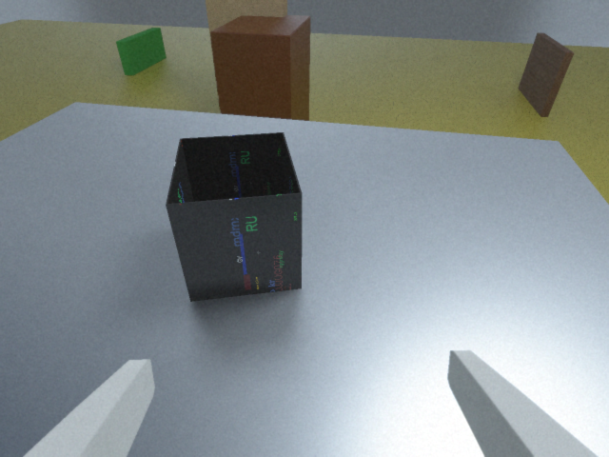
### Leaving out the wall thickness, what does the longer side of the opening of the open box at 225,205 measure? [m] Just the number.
0.124

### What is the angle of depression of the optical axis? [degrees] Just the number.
38

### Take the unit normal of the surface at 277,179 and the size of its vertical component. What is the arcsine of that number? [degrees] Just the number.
0

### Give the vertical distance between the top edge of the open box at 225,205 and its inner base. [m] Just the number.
0.113

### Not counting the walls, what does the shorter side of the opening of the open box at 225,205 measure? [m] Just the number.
0.108

